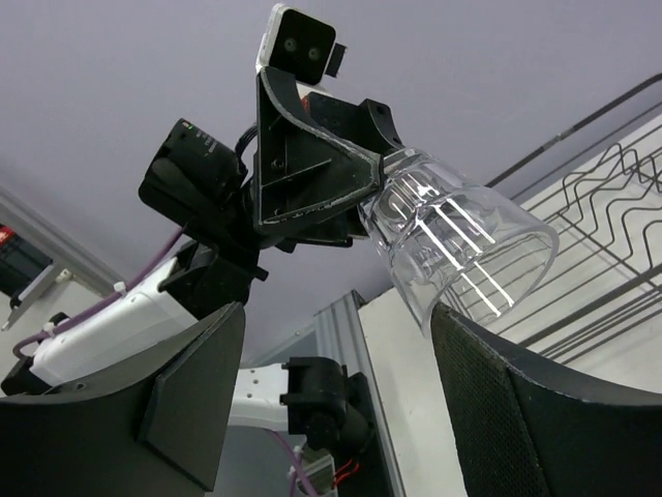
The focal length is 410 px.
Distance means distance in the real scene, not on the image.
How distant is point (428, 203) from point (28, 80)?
0.610m

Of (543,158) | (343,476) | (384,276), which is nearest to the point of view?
(343,476)

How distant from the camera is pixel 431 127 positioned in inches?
24.39

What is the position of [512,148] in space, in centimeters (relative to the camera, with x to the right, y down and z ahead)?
(28.0, -17.1, 65.3)

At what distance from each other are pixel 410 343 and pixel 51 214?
584mm

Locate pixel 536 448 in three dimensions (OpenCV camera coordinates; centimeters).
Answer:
(3.6, 3.6, 7.4)

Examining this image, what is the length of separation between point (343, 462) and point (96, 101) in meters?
0.578

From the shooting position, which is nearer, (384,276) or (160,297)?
(160,297)

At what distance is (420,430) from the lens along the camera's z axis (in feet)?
1.645

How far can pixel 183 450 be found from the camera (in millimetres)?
97

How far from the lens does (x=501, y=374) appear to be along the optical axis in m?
0.089

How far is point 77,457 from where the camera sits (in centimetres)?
6.3

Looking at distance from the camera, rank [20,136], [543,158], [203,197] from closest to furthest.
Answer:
[203,197] < [20,136] < [543,158]

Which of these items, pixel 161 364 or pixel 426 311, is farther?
pixel 426 311

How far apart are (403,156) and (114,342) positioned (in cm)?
33.8

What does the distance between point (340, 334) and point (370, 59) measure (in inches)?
17.19

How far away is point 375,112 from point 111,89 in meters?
0.441

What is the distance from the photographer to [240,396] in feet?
1.464

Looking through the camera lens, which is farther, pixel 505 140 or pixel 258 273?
pixel 505 140

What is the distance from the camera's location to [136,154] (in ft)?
1.929

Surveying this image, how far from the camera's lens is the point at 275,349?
809 millimetres

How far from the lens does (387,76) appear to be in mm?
571

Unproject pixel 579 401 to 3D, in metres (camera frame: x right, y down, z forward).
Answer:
(0.037, 0.023, 0.062)
